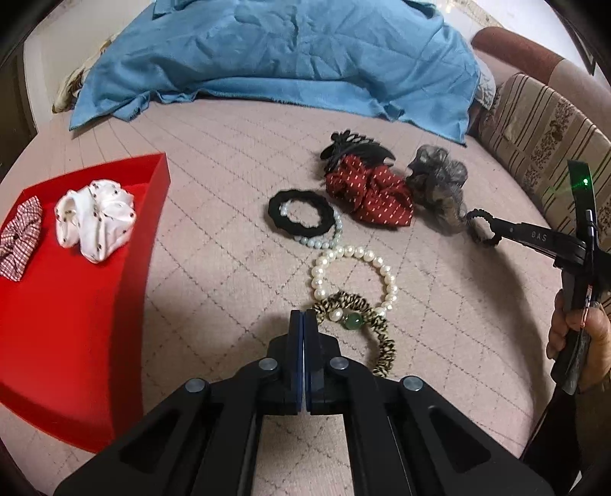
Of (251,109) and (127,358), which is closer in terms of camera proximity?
(127,358)

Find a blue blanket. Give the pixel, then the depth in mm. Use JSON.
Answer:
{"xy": [275, 57], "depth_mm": 331}

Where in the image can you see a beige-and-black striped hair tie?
(382, 343)

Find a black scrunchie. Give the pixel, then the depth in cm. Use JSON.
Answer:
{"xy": [298, 210], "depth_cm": 20.8}

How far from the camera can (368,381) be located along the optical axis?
70mm

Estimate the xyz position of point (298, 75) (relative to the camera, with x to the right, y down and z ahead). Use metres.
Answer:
(-0.010, -0.364, 0.370)

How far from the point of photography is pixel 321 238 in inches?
7.63

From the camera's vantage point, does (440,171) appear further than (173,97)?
No

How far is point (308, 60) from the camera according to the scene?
346 millimetres

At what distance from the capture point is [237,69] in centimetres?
33.8

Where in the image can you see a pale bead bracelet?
[328,237]

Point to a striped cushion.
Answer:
[542, 126]

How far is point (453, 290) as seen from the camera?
0.604 ft

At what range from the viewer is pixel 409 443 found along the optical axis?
0.05 m

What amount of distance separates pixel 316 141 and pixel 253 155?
0.10m

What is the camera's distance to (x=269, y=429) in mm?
103

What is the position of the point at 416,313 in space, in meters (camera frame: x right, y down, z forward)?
(0.089, 0.045, 0.165)

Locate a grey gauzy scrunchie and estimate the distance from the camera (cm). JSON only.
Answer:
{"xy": [439, 183], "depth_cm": 19.4}

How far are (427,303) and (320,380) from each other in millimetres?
136

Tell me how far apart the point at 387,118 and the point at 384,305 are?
0.42 metres

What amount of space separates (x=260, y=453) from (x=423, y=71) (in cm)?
69.3

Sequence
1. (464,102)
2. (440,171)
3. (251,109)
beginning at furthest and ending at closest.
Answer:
(464,102) → (251,109) → (440,171)

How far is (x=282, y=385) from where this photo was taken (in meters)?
0.07
